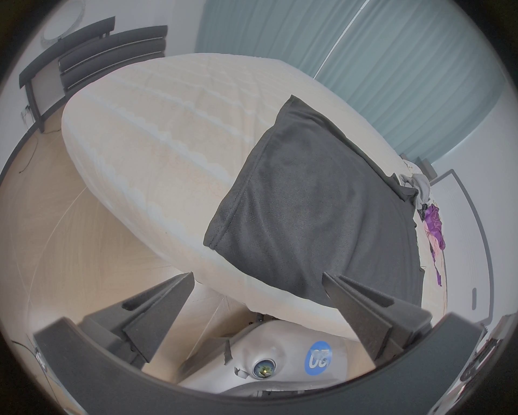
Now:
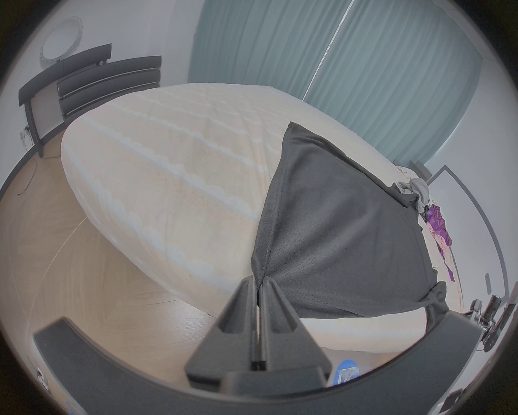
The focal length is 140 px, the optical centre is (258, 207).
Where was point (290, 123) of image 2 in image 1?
[291, 97]
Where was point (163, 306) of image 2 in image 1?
[156, 271]
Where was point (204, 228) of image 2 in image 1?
[181, 190]
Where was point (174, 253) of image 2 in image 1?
[153, 211]
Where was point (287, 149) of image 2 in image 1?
[280, 121]
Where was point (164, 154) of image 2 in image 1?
[154, 122]
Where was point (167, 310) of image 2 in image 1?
[159, 275]
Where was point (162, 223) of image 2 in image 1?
[145, 185]
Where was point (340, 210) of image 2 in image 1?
[324, 187]
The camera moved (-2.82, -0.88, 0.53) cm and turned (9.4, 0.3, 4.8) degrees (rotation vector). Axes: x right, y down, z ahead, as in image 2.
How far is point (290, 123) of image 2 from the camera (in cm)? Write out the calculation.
Same point in image 1: (291, 97)
Lens distortion: too large to triangulate
Estimated depth ~ 33.7 cm
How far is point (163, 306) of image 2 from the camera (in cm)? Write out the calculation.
Same point in image 1: (156, 271)
Lens distortion: too large to triangulate
Estimated depth ~ 34.9 cm
